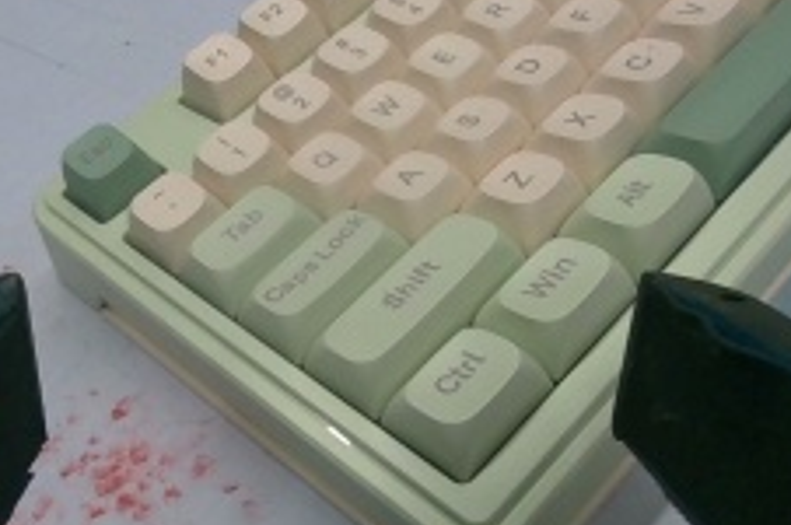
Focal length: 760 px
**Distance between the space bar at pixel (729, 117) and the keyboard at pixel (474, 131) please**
Roughly 4.5 cm.

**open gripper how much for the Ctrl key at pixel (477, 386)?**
Roughly 2.2 cm.

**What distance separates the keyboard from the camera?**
Roughly 15.0 cm.

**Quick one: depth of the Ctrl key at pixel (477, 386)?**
Roughly 11.8 cm.

